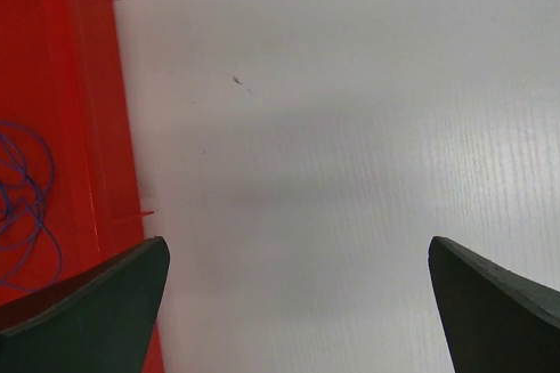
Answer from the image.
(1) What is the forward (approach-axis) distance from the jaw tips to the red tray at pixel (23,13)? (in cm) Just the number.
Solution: 21.4
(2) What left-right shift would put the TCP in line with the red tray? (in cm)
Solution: 19.3 left
